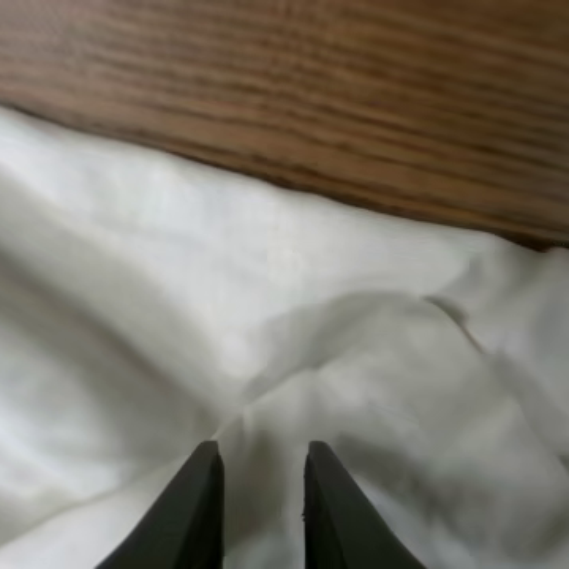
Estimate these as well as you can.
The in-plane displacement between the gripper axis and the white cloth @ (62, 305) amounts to 43 millimetres to the left and 20 millimetres up.
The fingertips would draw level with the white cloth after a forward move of 26 millimetres.
